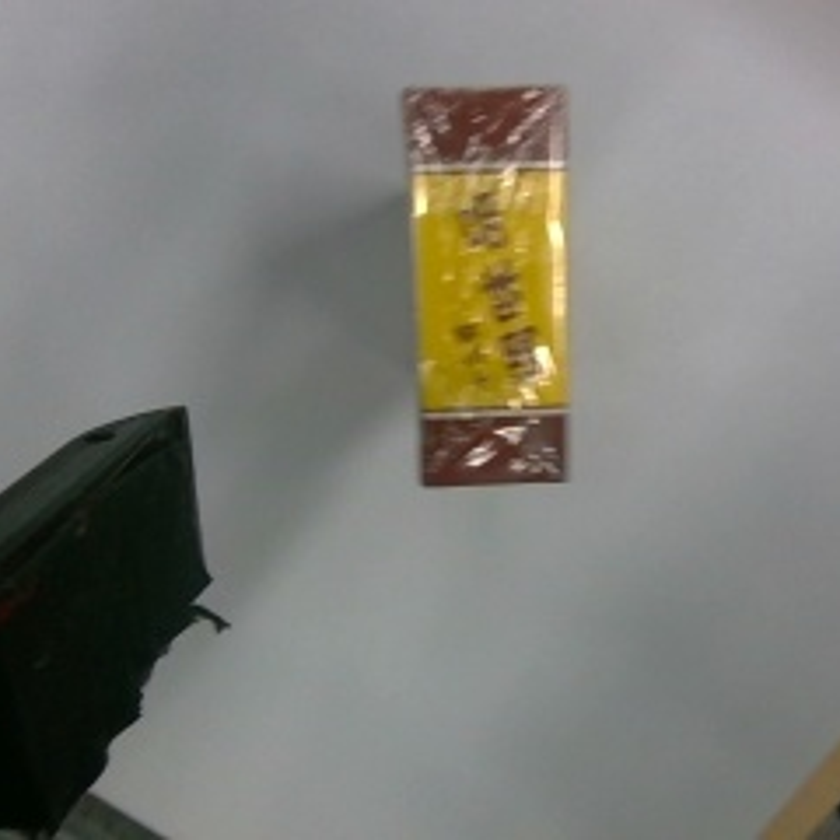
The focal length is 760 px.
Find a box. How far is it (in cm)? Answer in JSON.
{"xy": [484, 285], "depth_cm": 11.2}
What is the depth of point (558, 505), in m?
0.24
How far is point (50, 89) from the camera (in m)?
0.22
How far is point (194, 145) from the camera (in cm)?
22.2
